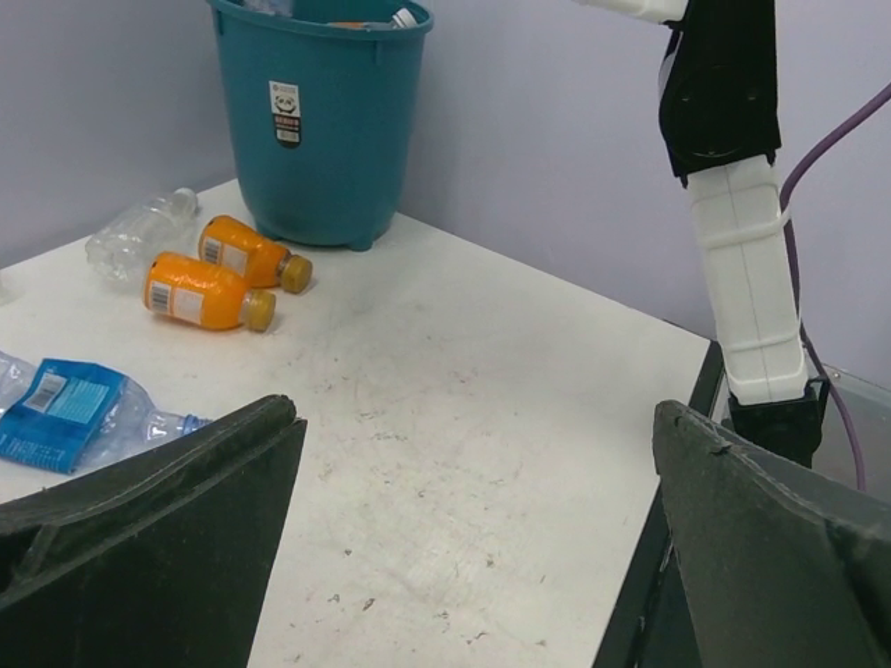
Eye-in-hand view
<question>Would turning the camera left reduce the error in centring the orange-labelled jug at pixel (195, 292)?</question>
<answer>Yes</answer>
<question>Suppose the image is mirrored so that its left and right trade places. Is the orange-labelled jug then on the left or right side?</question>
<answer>Right</answer>
